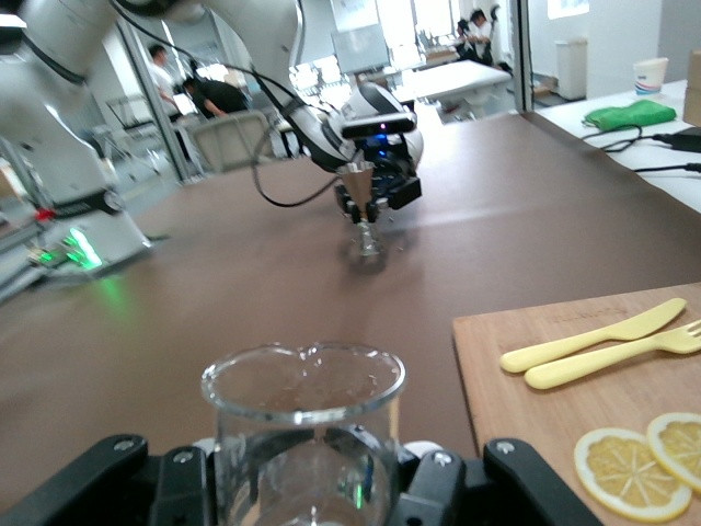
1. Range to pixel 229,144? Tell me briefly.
Somewhere near 236.1 cm.
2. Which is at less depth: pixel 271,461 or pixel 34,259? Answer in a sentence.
Pixel 271,461 is in front.
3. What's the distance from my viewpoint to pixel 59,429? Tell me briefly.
Close to 43.7 cm.
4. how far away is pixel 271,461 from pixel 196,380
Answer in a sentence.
They're about 36.7 cm apart.
